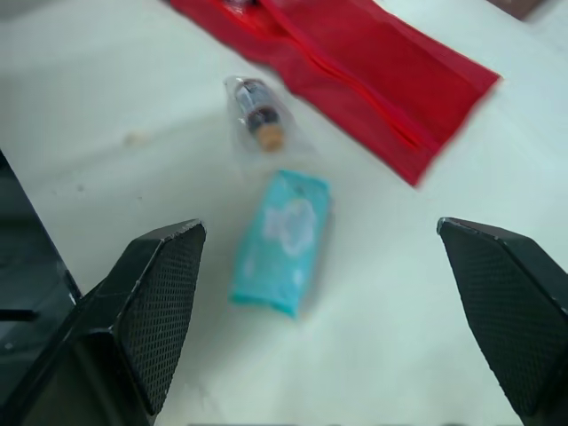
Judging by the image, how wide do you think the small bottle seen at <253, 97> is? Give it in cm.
2.7 centimetres
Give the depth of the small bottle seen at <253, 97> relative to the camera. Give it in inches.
11.3 inches
